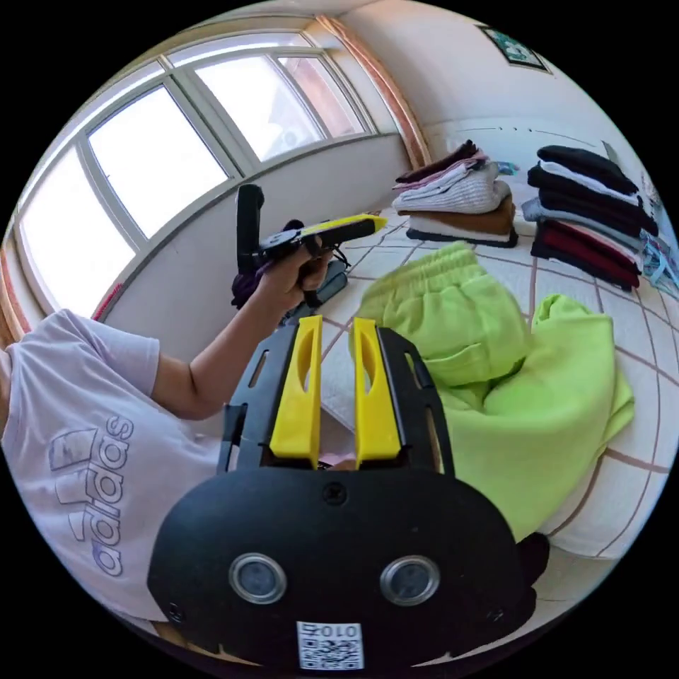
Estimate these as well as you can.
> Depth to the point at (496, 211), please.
318 millimeters.
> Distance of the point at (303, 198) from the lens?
815 millimeters.
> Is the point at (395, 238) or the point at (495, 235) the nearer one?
The point at (495, 235).
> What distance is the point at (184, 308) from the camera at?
663 millimeters.
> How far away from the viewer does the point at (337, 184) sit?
874 millimeters.
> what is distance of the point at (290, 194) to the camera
775 millimeters.
